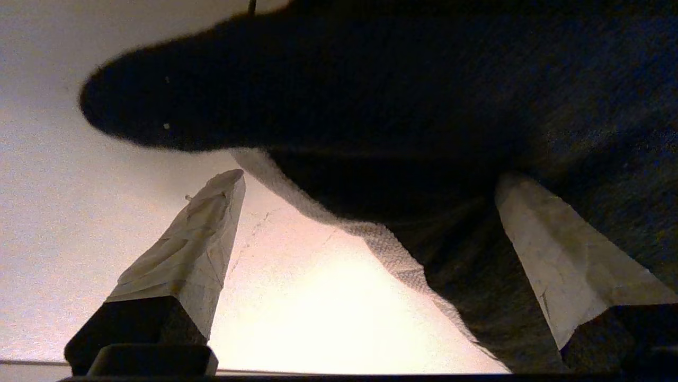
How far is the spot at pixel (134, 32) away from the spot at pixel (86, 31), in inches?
Roughly 0.6 in in a straight line.
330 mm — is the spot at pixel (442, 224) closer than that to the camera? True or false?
True.
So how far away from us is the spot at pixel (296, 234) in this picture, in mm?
Roughly 179 mm.
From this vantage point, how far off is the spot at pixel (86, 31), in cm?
The camera is 12.3 cm from the spot at pixel (86, 31).
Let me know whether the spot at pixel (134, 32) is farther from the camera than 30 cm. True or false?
False.
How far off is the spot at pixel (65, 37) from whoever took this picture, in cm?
12.1 cm.
